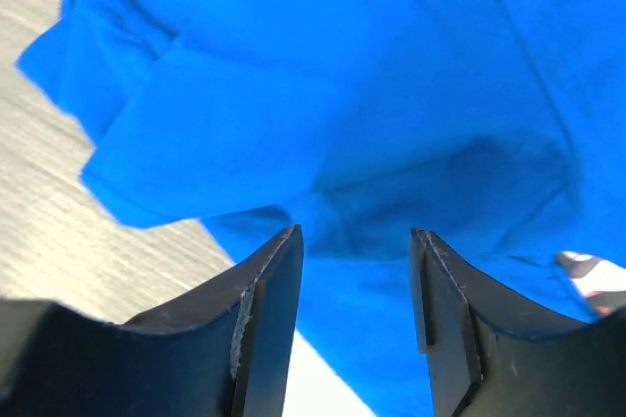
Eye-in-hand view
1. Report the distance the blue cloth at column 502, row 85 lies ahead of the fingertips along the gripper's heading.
0.039 metres
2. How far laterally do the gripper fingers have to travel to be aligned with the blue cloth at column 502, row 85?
right 0.049 metres
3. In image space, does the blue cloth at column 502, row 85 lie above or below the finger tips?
above
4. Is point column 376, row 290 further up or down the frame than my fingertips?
down
